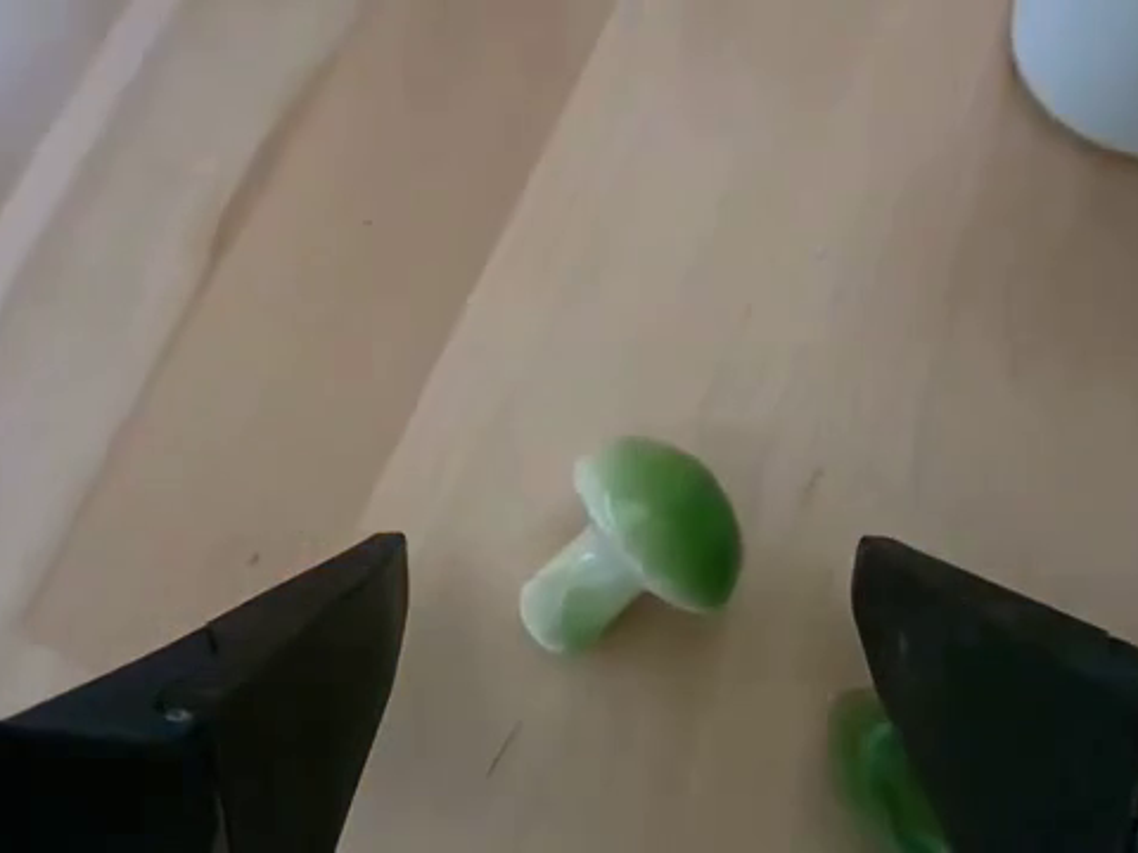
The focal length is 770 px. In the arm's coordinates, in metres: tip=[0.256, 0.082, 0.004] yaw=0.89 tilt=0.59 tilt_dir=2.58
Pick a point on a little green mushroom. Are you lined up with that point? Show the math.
Little green mushroom: pixel (638, 543)
Where the gripper would land: (639, 568)
Gap right in the picture ≈ 0.000 m
Gap up in the picture ≈ 0.004 m
Picture right, in the arm's axes = (cos(yaw), sin(yaw)) = (cos(0.89), sin(0.89)) = (0.629, 0.777)
Picture up, in the arm's axes = (-sin(yaw), cos(yaw)) = (-0.777, 0.629)
Move = gap right · picture right + gap up · picture up = 0.000 · (0.629, 0.777) + 0.004 · (-0.777, 0.629) = (-0.003, 0.003) m
New position = tip + move = (0.256, 0.082) + (-0.003, 0.003) = (0.253, 0.085) m
Length of the move = √((-0.003)² + 0.003²) = 0.004 m
Lined up (within 0.02 m)? 0.004 < 0.02, so yes
